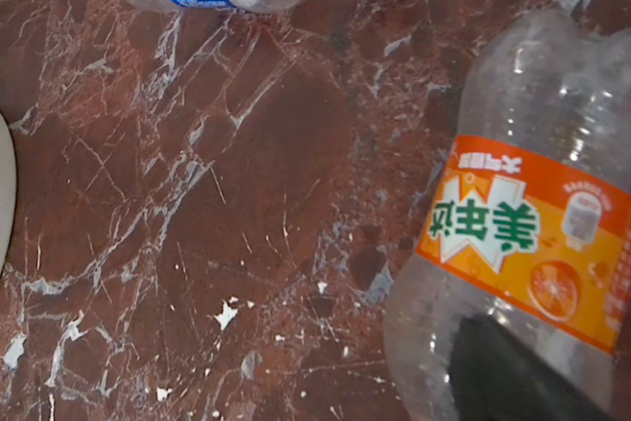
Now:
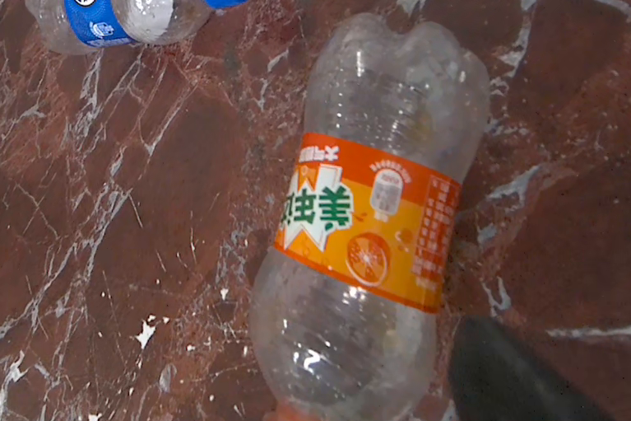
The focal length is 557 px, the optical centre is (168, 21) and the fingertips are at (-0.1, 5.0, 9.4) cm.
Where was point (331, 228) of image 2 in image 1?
[510, 249]
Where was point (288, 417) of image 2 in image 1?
out of view
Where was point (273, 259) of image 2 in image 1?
[415, 268]
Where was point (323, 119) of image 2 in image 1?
[494, 124]
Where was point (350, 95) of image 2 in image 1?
[533, 102]
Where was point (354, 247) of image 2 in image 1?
[538, 274]
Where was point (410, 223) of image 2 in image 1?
[606, 256]
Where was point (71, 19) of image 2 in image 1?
out of view
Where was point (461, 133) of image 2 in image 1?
out of view
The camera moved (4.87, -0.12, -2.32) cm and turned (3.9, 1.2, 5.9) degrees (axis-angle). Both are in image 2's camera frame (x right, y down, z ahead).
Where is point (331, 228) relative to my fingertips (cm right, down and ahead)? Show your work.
Match in image 1: (510, 249)
Lens distortion: small
With the camera's turn undone = (510, 249) rotated by (-3.9, -1.2, -5.9) degrees = (527, 254)
Parallax in x = 527 - 331 = 196 px
Pixels from centre = 527 - 168 = 359 px
Depth = (focal length · move right - pixels from centre · move ahead) / parallax = (557 · 4.87 - 359 · (-2.32)) / 196 = (2712.59 - (-832.88)) / 196 = 3545.47 / 196 = 18.1 cm
Right of the camera ≈ 5.3 cm
Down from the camera ≈ 6.3 cm
From the fingertips = (right, down, depth) - fingertips = (5.3, 6.3, 18.1) - (-0.1, 5.0, 9.4) = (5.4, 1.3, 8.7) cm
Between the fingers? no
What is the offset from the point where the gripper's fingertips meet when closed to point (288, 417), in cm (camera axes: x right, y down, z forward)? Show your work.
Match in image 1: out of view, so can't triangulate
Estimated depth ≈ 18.7 cm
Right of the camera ≈ 4.0 cm
Down from the camera ≈ 12.4 cm
From the fingertips = (right, down, depth) - fingertips = (4.0, 12.4, 18.7) - (-0.1, 5.0, 9.4) = (4.1, 7.4, 9.3) cm
Between the fingers? no
